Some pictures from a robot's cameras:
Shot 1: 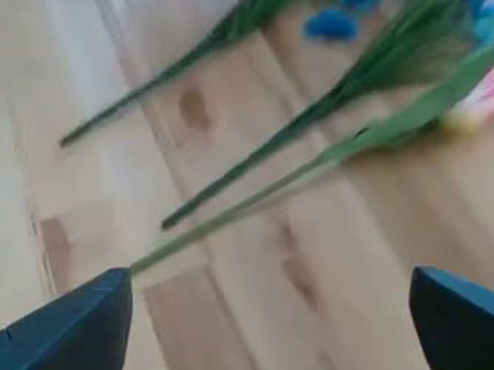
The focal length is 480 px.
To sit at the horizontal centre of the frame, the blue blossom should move left.
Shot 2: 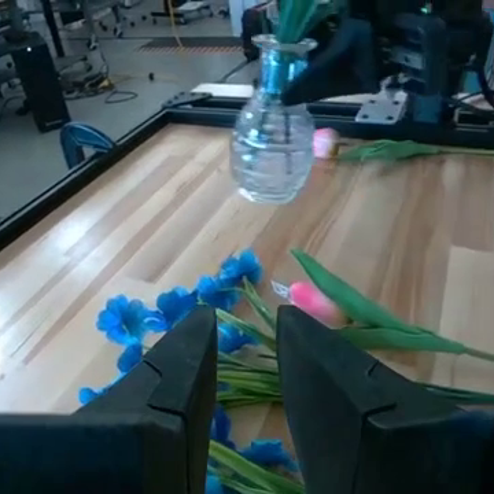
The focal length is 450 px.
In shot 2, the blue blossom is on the left.
